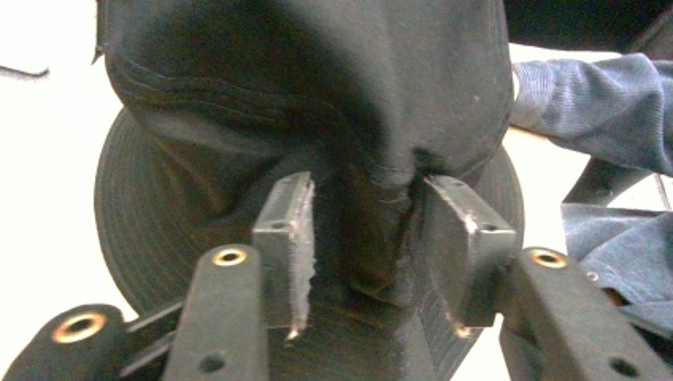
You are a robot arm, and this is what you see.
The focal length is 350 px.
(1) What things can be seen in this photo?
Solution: A black brimmed hat, two gripper jaws, a person's blue sleeve and a white surface are in view.
(2) From this vantage point, how far off is point [596, 132]? [inches] Digits only.
Solution: 16.6
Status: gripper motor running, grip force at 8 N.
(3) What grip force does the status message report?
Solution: The reported grip force is 8 N.
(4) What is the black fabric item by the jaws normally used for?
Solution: Wearing on the head
(5) Range to the sleeve near [603, 96]? [inches] Digits only.
Solution: 15.6
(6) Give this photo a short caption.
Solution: Gripper jaws at a black hat
(7) Next: depth of point [623, 23] minus depth of point [64, 205]. [inches] Digits only.
Solution: 36.0
